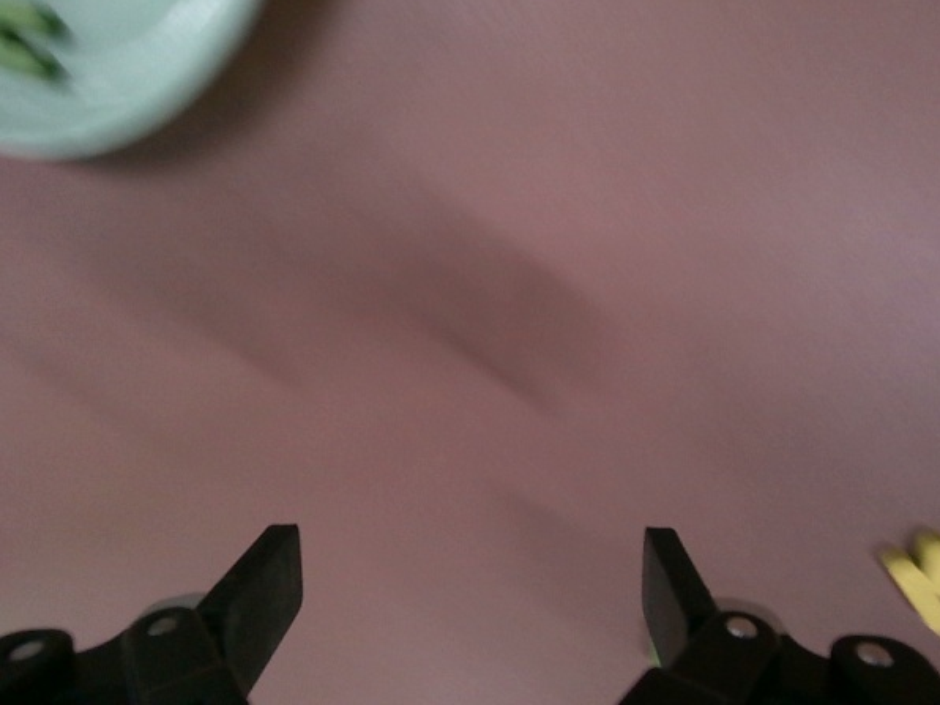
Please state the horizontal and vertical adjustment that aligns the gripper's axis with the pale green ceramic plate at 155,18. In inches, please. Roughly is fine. To line the gripper up with the pale green ceramic plate at 155,18 in its own frame, it should move 4 in left and 6 in up.
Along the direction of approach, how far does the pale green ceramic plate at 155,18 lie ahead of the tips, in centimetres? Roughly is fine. Depth-wise, along the approach, the pale green ceramic plate at 155,18 lies in front of the fingers by 5 cm.
